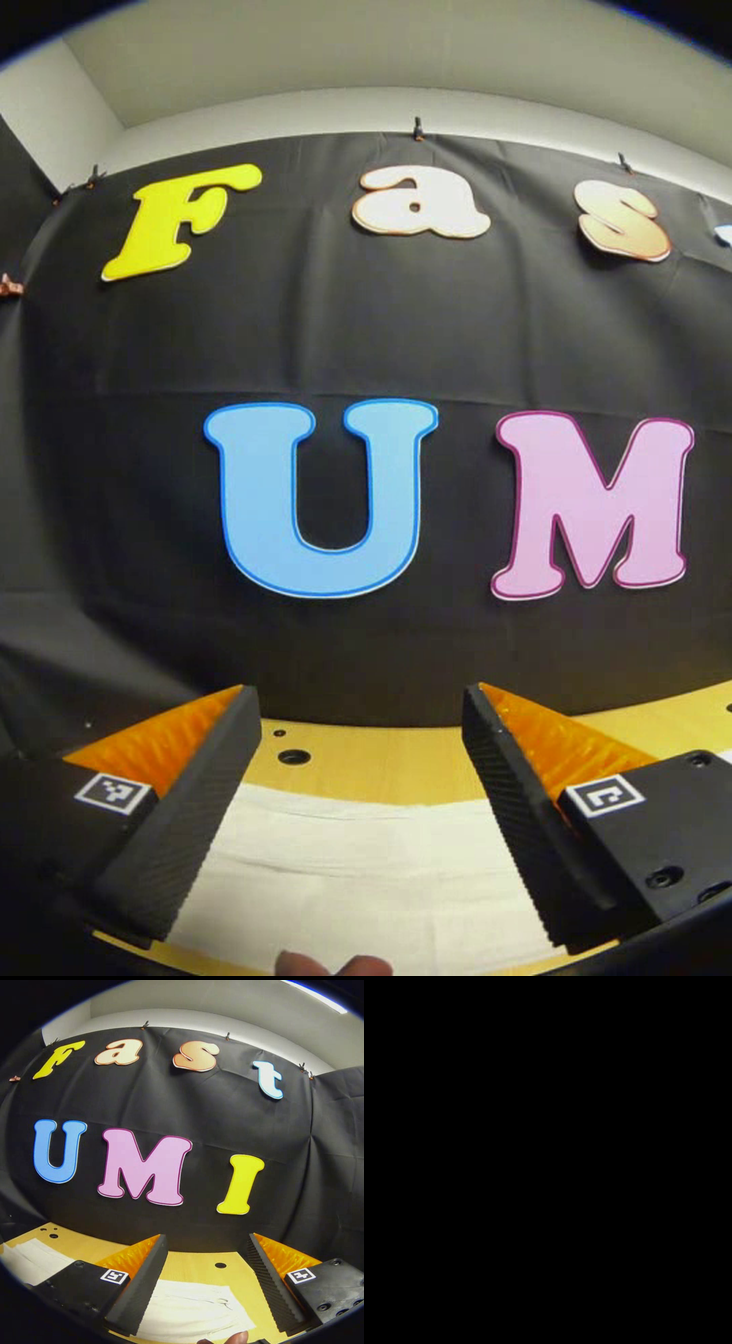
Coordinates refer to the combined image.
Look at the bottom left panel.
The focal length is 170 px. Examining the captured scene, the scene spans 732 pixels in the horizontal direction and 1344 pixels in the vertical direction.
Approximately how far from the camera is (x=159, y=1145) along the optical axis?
792mm

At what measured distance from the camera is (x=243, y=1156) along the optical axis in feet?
2.747

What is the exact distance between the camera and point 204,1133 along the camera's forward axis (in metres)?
0.850

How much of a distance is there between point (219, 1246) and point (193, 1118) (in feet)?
2.837

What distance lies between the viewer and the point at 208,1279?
520mm

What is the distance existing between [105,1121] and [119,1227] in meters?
0.619

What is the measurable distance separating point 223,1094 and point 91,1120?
76.8 cm

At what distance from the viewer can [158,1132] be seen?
2.649 ft

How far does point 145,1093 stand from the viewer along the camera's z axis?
2.621ft

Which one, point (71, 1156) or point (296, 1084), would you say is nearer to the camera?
point (71, 1156)

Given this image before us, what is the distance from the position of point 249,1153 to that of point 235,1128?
0.596 feet

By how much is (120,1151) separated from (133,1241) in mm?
552

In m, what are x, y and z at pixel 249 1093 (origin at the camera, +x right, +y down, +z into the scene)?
(0.422, -0.516, 0.918)

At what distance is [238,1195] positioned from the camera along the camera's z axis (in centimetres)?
83.4

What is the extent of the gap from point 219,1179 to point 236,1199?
157 millimetres

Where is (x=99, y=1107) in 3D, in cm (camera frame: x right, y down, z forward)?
(-44.3, -32.1, 73.1)

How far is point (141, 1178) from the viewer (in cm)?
77.4

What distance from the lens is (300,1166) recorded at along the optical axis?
2.794 feet

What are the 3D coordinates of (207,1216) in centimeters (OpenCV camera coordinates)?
(13.4, 34.4, 84.3)
